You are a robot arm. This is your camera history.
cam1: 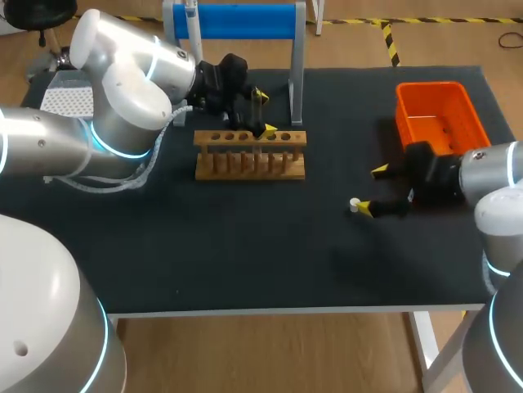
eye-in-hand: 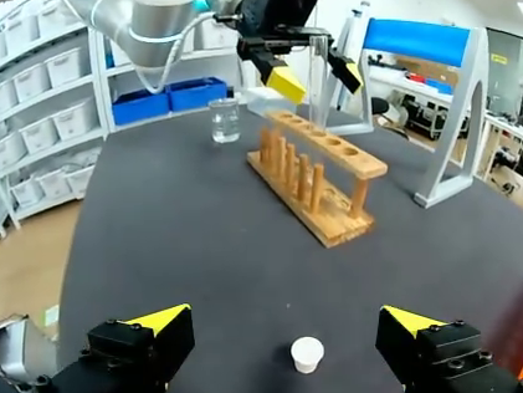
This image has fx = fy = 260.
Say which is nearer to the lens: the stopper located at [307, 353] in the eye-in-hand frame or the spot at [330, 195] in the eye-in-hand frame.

stopper located at [307, 353] in the eye-in-hand frame

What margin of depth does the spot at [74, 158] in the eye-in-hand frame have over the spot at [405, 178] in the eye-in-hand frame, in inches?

54.2

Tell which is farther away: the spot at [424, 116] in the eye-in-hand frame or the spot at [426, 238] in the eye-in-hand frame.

spot at [424, 116] in the eye-in-hand frame

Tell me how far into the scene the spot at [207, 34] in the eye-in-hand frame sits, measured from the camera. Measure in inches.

61.0

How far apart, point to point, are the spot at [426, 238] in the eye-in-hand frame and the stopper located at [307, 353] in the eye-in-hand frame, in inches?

8.4

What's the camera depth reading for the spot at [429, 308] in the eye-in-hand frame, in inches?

7.3

